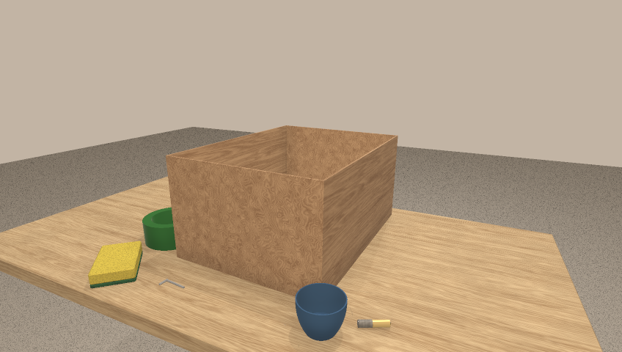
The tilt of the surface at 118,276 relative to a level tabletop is 89 degrees.
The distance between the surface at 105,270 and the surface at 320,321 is 36.7 centimeters.
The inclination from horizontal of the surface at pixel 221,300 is 0 degrees.
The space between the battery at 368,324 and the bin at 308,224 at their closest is 6.3 centimeters.
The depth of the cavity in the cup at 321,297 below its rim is 4.1 centimeters.
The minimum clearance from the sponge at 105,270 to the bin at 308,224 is 6.2 centimeters.
